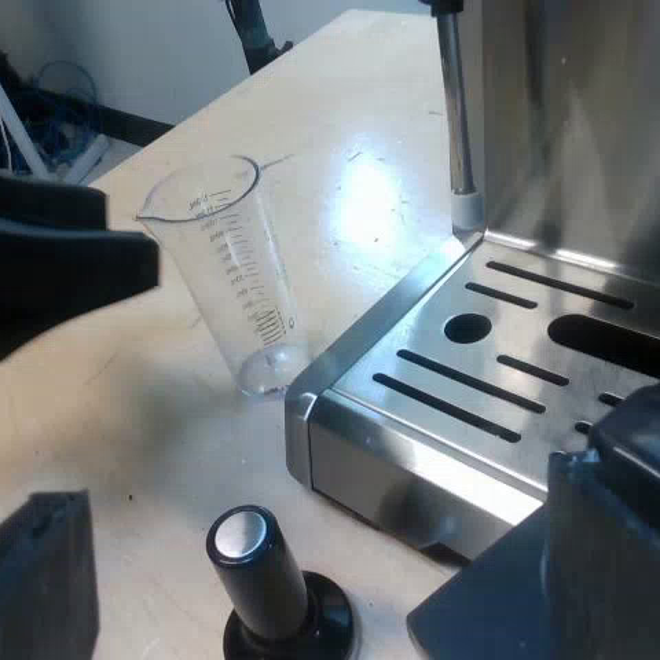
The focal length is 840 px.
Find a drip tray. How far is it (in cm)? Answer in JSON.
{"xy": [436, 433], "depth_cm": 30.1}
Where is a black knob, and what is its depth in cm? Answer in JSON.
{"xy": [292, 612], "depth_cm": 28.8}
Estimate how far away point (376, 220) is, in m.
0.516
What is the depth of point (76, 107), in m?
2.479
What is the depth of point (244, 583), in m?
0.271
